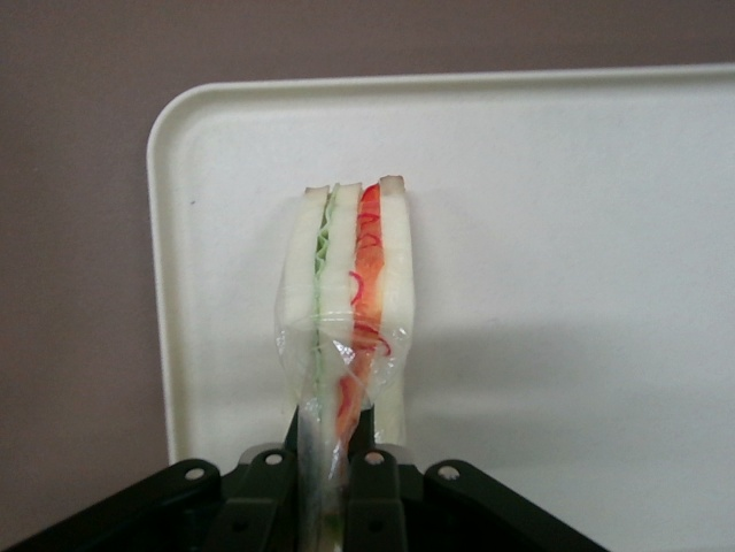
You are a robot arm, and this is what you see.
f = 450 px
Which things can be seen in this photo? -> Wrapped sandwich, white tray, black gripper, brownish surface
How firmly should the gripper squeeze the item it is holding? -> Gently, to avoid crushing it
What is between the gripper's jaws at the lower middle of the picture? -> A sandwich in clear wrapping
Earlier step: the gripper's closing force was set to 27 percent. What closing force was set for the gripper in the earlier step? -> 27 percent
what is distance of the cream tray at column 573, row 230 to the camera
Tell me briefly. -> Looks like 22.7 cm.
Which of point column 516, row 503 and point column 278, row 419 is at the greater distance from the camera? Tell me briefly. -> I think point column 278, row 419.
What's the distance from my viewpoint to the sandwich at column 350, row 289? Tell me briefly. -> 14.2 cm or so.
